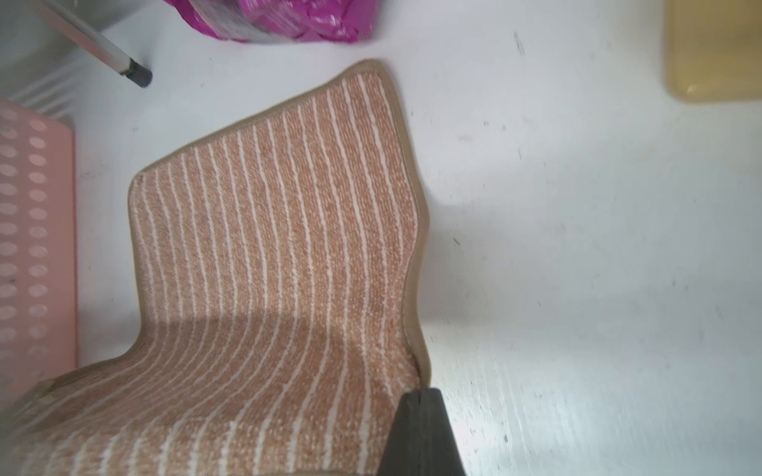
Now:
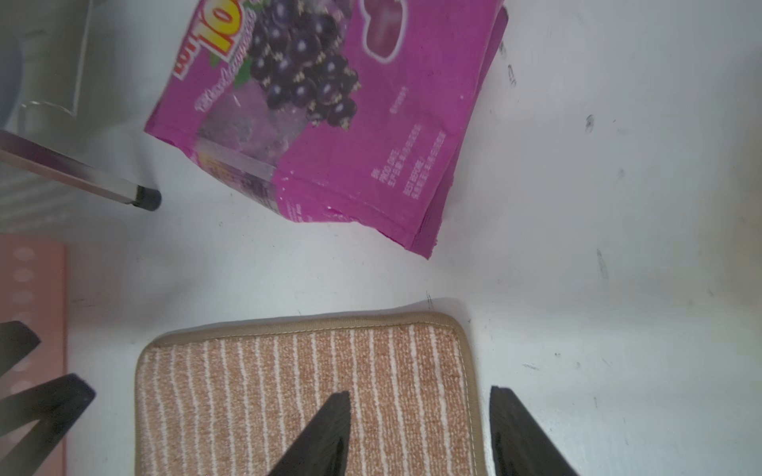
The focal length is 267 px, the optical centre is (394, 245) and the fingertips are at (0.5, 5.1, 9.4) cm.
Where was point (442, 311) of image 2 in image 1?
[368, 60]
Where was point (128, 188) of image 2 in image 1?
[122, 56]
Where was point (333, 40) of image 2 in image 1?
out of view
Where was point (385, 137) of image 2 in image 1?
out of view
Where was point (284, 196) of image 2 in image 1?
out of view
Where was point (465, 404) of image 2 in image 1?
[394, 127]
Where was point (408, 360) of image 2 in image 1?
[344, 106]
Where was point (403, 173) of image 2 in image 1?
out of view
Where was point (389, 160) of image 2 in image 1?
out of view
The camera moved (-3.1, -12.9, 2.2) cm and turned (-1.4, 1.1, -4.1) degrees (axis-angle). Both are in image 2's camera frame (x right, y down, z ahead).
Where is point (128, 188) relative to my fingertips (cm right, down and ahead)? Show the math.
Match in image 1: (122, 56)
Lens distortion: small
With the camera's turn undone = (122, 56) rotated by (1.4, -1.1, 4.1) degrees = (121, 22)
Disparity in y = 22 − 188 = -166 px
Pixels from centre = 22 − 245 = -223 px
Depth = (focal length × move down − pixels from centre × move ahead) ÷ disparity = (267 × (-12.9) − (-223) × 2.2) ÷ (-166) = (-3444.3 − (-490.6)) ÷ (-166) = -2953.7 ÷ (-166) = 17.8 cm
Right of the camera ≈ -17.8 cm
Down from the camera ≈ -3.6 cm
Offset = (right, down, depth) − fingertips = (-17.8, -3.6, 17.8) − (0.5, 5.1, 9.4) = (-18.3, -8.7, 8.4) cm
Between the fingers? no
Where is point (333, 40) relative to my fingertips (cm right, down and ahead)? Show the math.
Match in image 1: out of view, so can't triangulate
Depth ≈ 13.4 cm
Right of the camera ≈ -3.1 cm
Down from the camera ≈ -9.7 cm
Offset = (right, down, depth) − fingertips = (-3.1, -9.7, 13.4) − (0.5, 5.1, 9.4) = (-3.6, -14.8, 4.0) cm
Between the fingers? no
